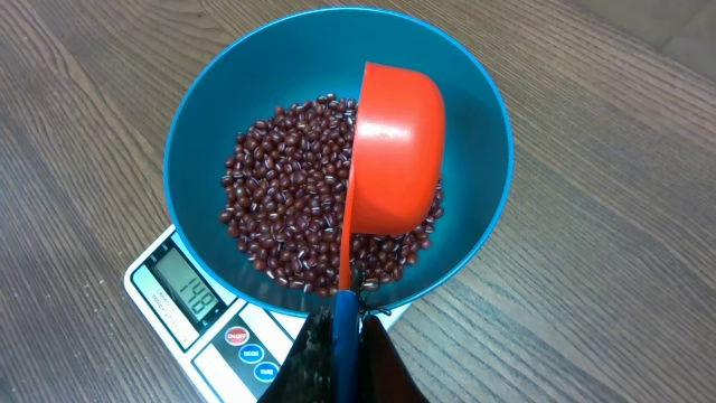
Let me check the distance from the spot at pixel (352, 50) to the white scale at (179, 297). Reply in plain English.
7.6 in
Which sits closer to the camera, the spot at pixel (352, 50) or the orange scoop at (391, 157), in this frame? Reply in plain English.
That's the orange scoop at (391, 157).
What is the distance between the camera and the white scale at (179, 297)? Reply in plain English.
I'd estimate 9.3 in.
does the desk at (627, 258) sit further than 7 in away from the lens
Yes.
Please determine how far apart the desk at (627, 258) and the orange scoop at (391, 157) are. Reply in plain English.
They're about 8.4 in apart.
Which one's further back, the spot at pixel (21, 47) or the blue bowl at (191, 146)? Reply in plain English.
The spot at pixel (21, 47) is the more distant one.
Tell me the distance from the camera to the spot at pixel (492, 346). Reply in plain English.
Roughly 9.1 in.
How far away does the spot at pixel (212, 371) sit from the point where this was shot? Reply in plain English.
It's 8.7 in away.
